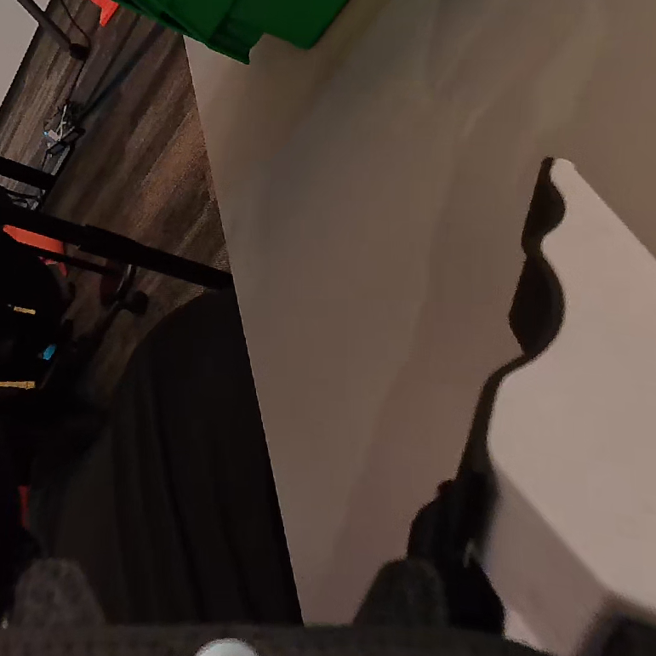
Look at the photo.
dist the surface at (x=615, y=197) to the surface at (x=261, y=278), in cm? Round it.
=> 17cm
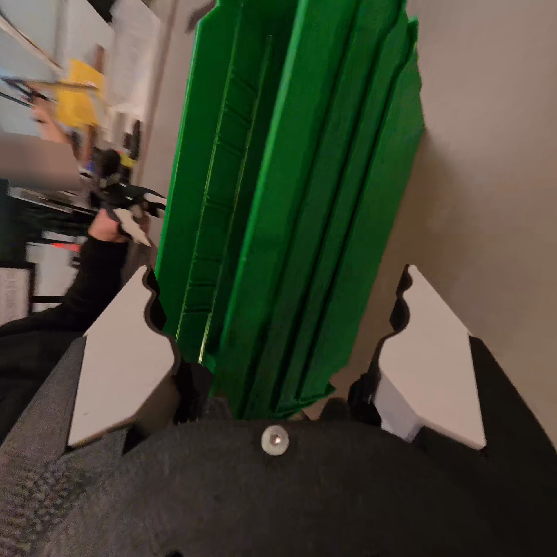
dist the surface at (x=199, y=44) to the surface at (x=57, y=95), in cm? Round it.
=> 241cm
